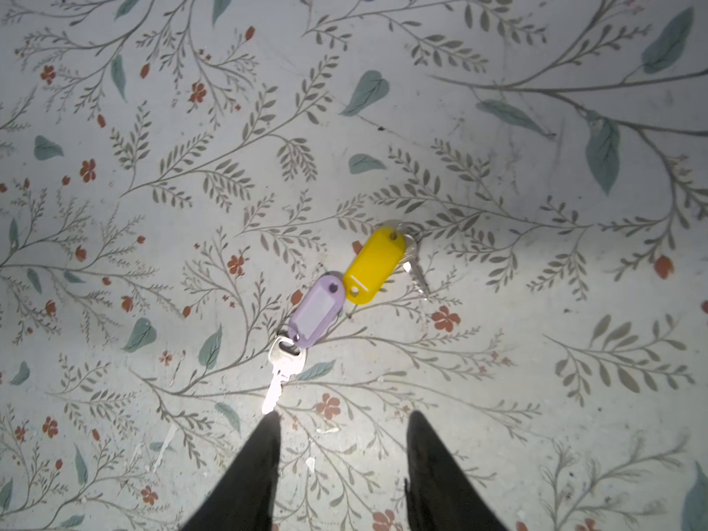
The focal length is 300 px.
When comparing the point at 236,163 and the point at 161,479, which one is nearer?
the point at 236,163

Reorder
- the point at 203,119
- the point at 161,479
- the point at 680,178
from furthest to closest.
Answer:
the point at 161,479, the point at 203,119, the point at 680,178

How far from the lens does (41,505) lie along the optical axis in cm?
24.8

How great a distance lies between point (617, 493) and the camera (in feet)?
0.53

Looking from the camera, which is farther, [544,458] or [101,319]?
[101,319]

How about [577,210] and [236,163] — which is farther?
[236,163]

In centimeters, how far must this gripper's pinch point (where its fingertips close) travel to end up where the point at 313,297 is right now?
10.0

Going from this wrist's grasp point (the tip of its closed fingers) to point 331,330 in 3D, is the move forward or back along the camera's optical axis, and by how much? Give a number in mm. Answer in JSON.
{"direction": "forward", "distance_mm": 94}

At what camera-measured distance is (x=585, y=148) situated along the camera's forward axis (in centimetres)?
15.7

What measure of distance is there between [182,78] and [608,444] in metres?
0.33

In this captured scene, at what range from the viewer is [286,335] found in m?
0.20

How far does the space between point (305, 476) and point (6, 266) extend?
11.66 inches

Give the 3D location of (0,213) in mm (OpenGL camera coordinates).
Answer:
(-299, 41, -243)

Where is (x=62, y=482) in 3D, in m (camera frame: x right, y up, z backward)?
(-0.242, -0.168, -0.242)

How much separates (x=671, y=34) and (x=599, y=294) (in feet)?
0.40

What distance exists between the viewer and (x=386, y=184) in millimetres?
179

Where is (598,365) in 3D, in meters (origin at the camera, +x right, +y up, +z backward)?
(0.129, -0.049, -0.161)

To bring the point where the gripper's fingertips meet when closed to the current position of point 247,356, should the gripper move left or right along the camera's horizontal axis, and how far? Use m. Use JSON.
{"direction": "left", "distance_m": 0.072}

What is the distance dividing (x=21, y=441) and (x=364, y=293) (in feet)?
1.07

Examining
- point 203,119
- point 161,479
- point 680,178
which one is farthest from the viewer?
point 161,479

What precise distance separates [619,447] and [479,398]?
0.233ft

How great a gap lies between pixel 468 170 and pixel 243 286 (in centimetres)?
15.7

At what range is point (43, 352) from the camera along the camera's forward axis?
0.788ft

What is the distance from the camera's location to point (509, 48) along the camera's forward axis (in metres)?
0.16

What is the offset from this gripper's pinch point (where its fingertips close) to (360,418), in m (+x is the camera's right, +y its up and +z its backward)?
(0.006, -0.040, -0.093)

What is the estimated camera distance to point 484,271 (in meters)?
0.17

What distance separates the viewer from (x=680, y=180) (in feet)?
0.49
